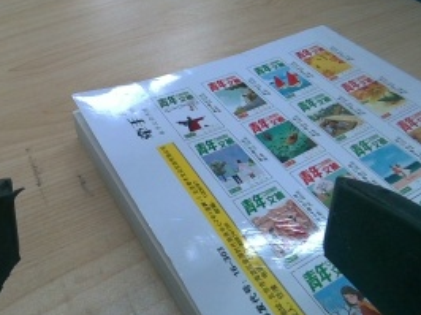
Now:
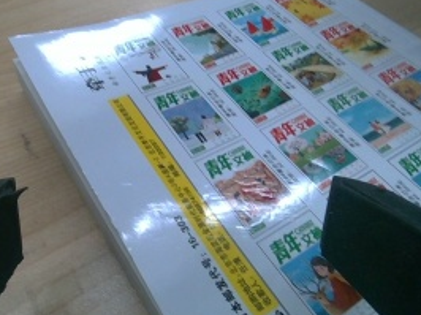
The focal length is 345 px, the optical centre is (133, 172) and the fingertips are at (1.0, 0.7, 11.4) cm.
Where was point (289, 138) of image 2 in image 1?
[316, 180]
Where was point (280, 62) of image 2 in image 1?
[306, 112]
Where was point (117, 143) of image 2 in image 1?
[166, 184]
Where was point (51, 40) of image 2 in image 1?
[104, 94]
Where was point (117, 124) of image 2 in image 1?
[165, 167]
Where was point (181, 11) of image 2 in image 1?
[215, 68]
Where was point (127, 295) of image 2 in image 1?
out of view
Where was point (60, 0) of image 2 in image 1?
[107, 58]
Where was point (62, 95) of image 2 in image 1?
[117, 143]
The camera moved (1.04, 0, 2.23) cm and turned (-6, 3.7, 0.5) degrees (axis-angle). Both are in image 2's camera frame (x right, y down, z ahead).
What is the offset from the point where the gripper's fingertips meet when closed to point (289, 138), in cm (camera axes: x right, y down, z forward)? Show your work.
In image 1: (316, 180)
Lens distortion: small
Corrected for the turn = (316, 180) rotated by (6, -3.7, -0.5) degrees = (289, 143)
Shift in y = 143 - 138 = 5 px, too small to triangulate
Depth ≈ 13.8 cm
Right of the camera = (x - centre x) × depth / focal length = (289 - 133) × 13.8 / 345 = 6.2 cm
Down from the camera = (y - centre y) × depth / focal length = (138 - 172) × 13.8 / 345 = -1.4 cm
From the fingertips = (right, down, depth) - fingertips = (6.2, -1.4, 13.8) - (1.0, 0.7, 11.4) = (5.2, -2.1, 2.4) cm
Is that point where the fingertips would close? no
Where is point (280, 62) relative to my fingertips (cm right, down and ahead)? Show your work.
In image 1: (306, 112)
Lens distortion: small
Corrected for the turn = (306, 112) rotated by (6, -3.7, -0.5) degrees = (282, 75)
Shift in y = 75 - 62 = 13 px
Pixels from centre = 75 - 172 = -97 px
Depth = (focal length × move down - pixels from centre × move ahead) / shift = (345 × 0 - (-97) × 2.23) / 13 = (0 - (-216.31)) / 13 = 216.31 / 13 = 16.6 cm
Right of the camera ≈ 7.2 cm
Down from the camera ≈ -5.4 cm
From the fingertips = (right, down, depth) - fingertips = (7.2, -5.4, 16.6) - (1.0, 0.7, 11.4) = (6.2, -6.1, 5.2) cm
Is that point where the fingertips would close? no
